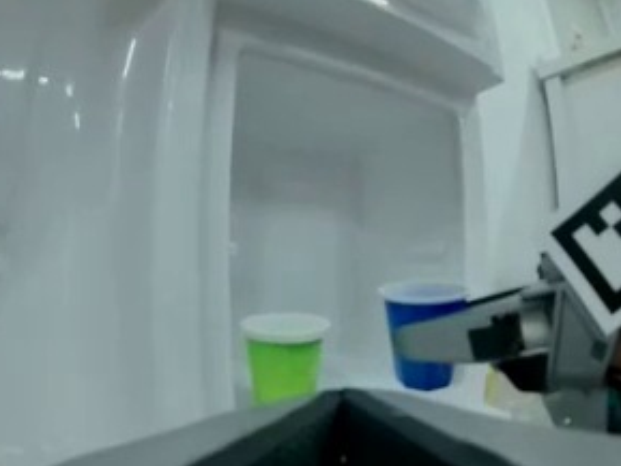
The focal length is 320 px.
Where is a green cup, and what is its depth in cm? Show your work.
Pixel: (284, 355)
Opposite edges: (247, 361), (321, 351)
Span in the image = sqrt((321 - 247)^2 + (361 - 351)^2) = 75 px
Actual span ≈ 5.8 cm
Distance = focal length * actual span / span in the image = 320 * 5.8 / 75 = 24.7 cm
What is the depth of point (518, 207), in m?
0.73
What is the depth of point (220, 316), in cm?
18.7
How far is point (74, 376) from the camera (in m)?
0.12
